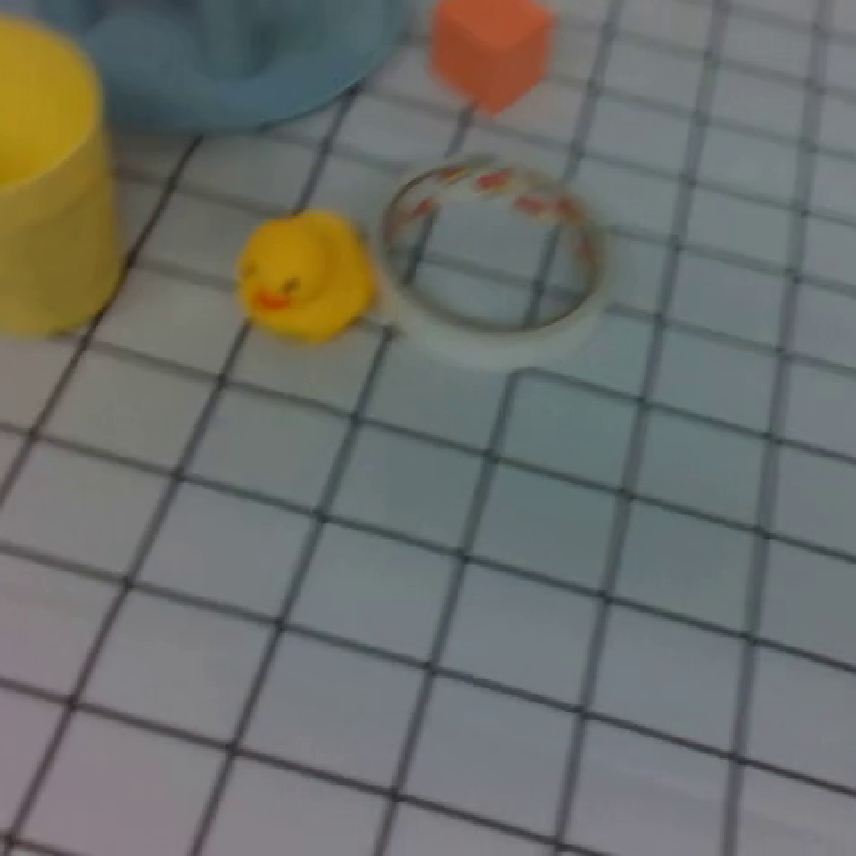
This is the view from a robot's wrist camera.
(1) If every pixel's x is replaced by image width minus x, does the yellow cup then sit to the left or right of the tape roll?
Solution: Right.
(2) In a swap of the yellow cup and the tape roll, is the tape roll's trip across the image toward the right or left?
Solution: Left.
